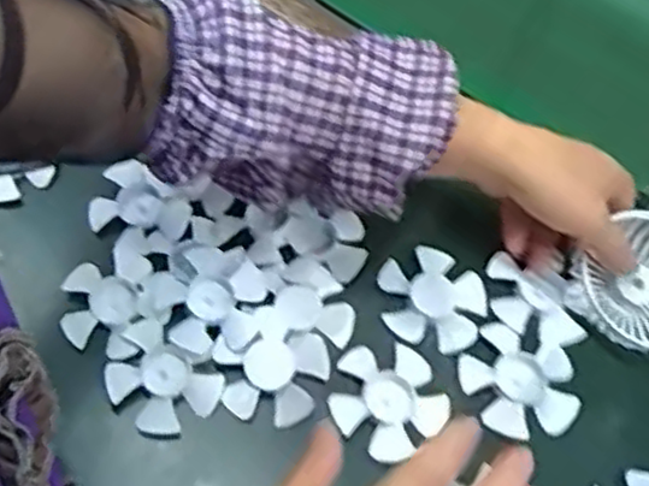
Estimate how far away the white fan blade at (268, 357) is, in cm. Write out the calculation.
Endpoints: (279, 300), (279, 429)
Actual span ≈ 8.1 cm
Span in the image = 429 - 300 = 129 px
Focal length ≈ 790 px
Distance = focal length × actual span / span in the image = 790 × 8.1 / 129 = 49.6 cm
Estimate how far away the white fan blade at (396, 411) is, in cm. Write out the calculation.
Endpoints: (349, 350), (426, 439)
Actual span ≈ 7.3 cm
Span in the image = √((426 - 349)² + (439 - 350)²) = 118 px
Distance = focal length × actual span / span in the image = 790 × 7.3 / 118 = 48.9 cm
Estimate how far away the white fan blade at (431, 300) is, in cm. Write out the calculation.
Endpoints: (379, 287), (485, 287)
Actual span ≈ 7.1 cm
Span in the image = 485 - 379 = 106 px
Distance = focal length × actual span / span in the image = 790 × 7.1 / 106 = 52.9 cm
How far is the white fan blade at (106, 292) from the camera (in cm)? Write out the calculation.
Endpoints: (140, 231), (75, 348)
Actual span ≈ 8.7 cm
Span in the image = √((140 - 75)² + (348 - 231)²) = 134 px
Distance = focal length × actual span / span in the image = 790 × 8.7 / 134 = 51.3 cm
